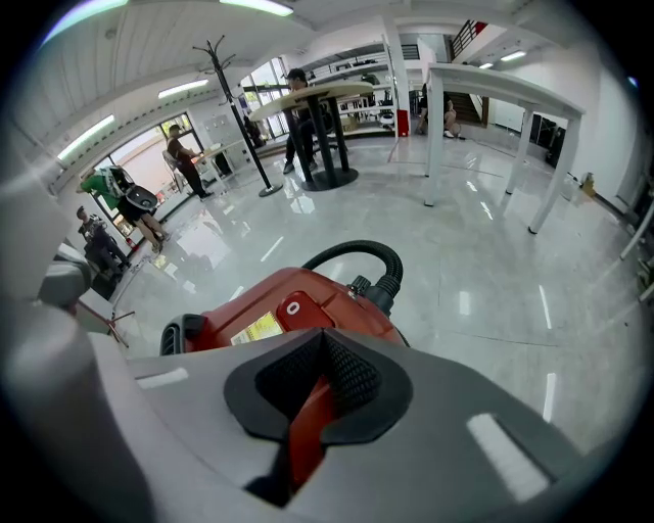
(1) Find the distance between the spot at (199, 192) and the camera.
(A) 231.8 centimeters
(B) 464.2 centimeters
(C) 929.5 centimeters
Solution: (A)
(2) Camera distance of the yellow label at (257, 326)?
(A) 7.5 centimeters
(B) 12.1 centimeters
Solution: (B)
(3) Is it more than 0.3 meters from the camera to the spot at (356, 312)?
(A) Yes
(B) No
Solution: (B)
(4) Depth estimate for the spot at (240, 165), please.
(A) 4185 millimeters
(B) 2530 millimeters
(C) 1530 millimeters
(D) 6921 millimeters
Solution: (A)
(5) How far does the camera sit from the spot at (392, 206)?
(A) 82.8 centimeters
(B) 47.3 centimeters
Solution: (A)
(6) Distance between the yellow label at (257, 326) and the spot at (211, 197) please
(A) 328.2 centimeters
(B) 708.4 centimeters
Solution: (A)
